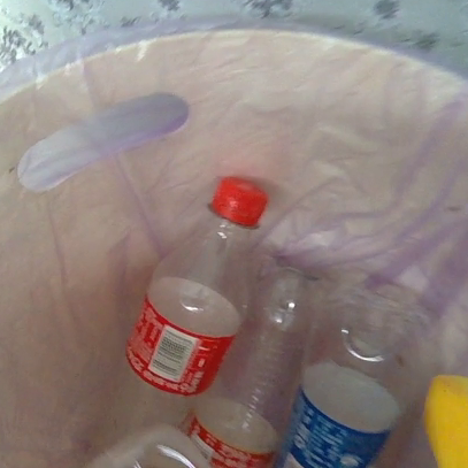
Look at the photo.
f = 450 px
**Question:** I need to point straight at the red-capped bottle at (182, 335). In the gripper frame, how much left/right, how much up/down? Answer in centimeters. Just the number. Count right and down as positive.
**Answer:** [-1.1, +9.4]

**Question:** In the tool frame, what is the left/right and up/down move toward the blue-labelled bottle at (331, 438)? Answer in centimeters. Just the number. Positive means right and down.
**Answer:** [+7.0, +13.2]

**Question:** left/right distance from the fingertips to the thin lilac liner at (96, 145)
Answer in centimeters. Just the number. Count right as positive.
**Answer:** -5.2

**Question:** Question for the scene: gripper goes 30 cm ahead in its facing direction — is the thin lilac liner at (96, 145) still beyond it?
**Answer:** no

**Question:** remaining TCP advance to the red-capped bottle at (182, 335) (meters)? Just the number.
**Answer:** 0.141

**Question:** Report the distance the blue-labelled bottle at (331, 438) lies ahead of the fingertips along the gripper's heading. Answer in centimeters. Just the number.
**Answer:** 10.1

